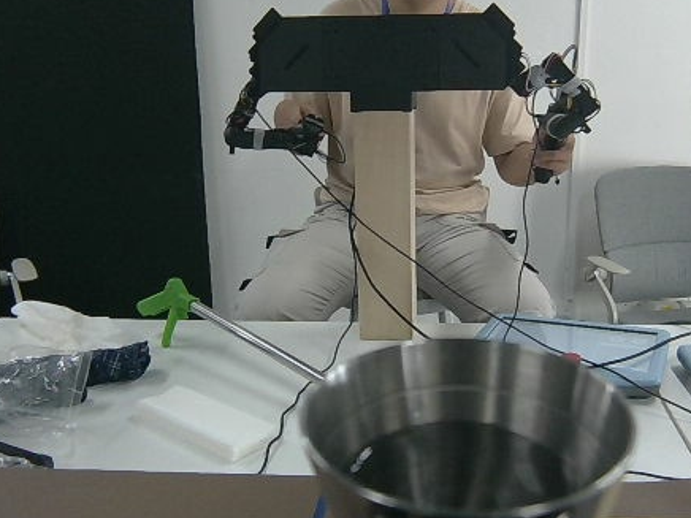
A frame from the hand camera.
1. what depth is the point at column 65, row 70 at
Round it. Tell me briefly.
About 2.4 m from the camera.
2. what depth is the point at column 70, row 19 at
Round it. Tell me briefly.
About 2.4 m from the camera.
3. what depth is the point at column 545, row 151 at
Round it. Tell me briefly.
About 1.3 m from the camera.
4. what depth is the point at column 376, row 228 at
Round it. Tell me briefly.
About 1.2 m from the camera.
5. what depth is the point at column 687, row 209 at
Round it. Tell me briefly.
About 2.3 m from the camera.
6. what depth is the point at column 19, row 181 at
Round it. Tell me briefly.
About 2.5 m from the camera.
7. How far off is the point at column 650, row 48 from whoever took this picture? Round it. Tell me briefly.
Approximately 2.3 m.
